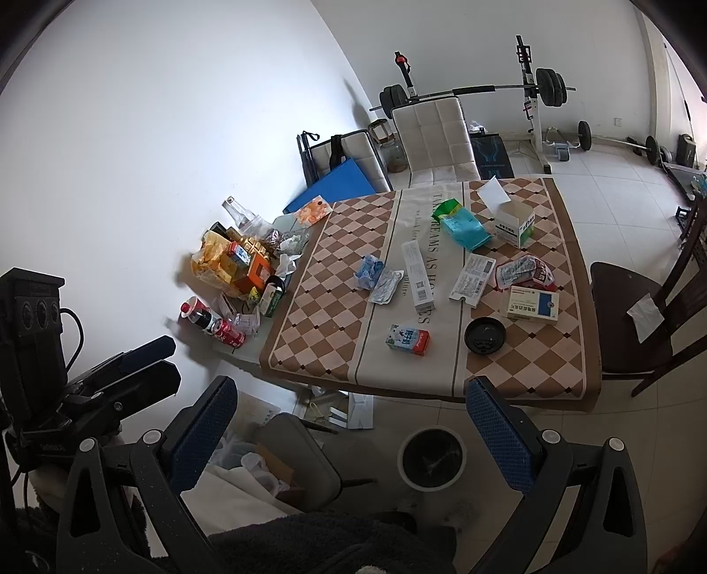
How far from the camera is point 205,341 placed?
923 millimetres

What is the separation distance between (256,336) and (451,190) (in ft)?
2.617

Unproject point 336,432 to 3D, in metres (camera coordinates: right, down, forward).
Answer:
(-0.074, 0.673, 1.273)

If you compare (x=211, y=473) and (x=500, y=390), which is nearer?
(x=500, y=390)

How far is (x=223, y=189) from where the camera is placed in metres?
0.958

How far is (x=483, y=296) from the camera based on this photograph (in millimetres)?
582

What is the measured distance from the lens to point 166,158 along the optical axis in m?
0.716

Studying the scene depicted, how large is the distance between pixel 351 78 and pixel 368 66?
0.226m

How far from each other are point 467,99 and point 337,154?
5.052ft

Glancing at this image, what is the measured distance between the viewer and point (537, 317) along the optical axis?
47.7 centimetres

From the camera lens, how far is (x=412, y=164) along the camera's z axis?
144.7 centimetres

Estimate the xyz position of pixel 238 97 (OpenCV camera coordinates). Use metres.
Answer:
(-0.520, -0.938, 0.929)

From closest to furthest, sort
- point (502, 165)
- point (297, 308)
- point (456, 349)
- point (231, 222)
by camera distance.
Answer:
point (456, 349), point (297, 308), point (231, 222), point (502, 165)

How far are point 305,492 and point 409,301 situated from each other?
72.7 cm

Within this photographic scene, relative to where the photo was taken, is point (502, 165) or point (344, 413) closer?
point (344, 413)

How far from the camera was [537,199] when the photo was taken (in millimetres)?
643

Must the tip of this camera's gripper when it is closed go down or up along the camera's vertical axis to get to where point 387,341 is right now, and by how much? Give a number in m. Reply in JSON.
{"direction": "down", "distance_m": 0.053}

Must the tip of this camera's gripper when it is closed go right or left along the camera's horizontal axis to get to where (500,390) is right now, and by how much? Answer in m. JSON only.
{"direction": "right", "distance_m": 0.293}

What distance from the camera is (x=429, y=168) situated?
1436 mm

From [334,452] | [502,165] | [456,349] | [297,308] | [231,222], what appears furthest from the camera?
[502,165]

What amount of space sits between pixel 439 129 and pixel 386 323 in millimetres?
1213

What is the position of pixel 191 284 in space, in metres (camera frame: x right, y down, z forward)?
(-0.575, -0.057, 0.873)

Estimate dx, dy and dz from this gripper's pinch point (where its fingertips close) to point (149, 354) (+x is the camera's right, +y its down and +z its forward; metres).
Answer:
(-0.174, 0.010, 0.057)

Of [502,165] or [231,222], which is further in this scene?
[502,165]

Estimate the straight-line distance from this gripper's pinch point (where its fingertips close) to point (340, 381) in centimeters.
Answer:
53.9

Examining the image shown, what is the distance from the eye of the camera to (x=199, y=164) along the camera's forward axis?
0.845m
